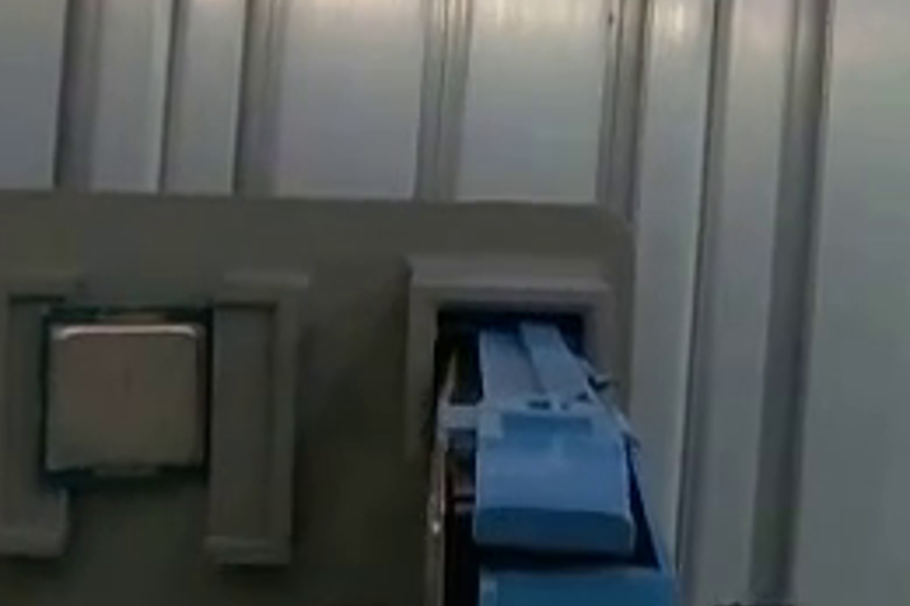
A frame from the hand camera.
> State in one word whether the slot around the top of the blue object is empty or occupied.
Occupied
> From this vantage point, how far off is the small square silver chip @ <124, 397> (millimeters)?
286 mm
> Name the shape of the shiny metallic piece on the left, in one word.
Square
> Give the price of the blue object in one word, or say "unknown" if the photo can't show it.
Unknown
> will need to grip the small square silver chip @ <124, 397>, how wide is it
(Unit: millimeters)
33 mm
